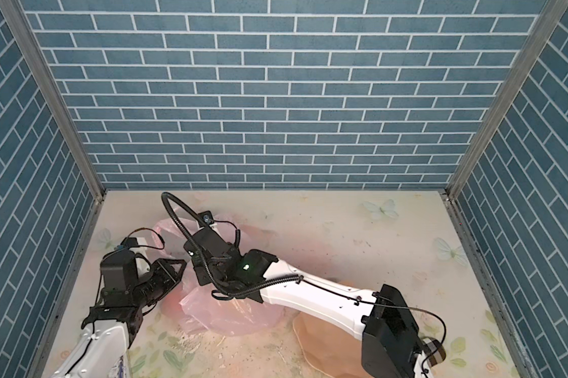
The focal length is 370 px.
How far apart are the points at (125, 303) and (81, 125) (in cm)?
64.8
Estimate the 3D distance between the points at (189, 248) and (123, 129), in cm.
61.8
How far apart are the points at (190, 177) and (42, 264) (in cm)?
50.1
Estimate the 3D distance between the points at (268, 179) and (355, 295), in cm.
74.3
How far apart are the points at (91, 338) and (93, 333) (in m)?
0.01
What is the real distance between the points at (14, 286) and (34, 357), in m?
0.20
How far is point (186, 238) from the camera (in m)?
0.63
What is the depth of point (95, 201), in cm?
126.2
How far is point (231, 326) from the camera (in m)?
0.82
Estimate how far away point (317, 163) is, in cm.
119.0
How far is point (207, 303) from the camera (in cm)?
83.8
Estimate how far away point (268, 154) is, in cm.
115.5
